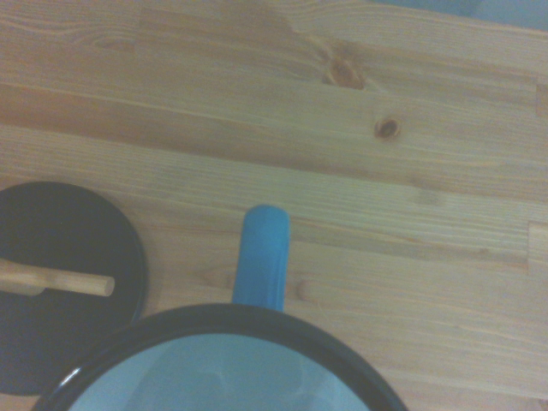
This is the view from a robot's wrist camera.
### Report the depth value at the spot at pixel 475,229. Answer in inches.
16.3 inches

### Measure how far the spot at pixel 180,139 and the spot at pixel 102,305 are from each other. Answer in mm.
143 millimeters

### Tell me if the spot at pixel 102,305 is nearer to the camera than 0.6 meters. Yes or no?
yes

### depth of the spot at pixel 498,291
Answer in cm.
40.3 centimeters

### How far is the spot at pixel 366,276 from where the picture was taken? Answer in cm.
40.3 centimeters

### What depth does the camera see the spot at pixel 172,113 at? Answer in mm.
429 millimeters

